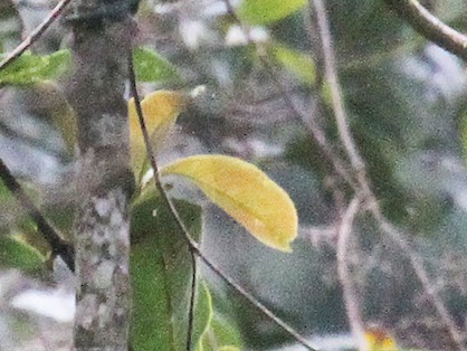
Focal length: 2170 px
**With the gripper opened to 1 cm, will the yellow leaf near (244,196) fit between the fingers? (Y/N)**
N

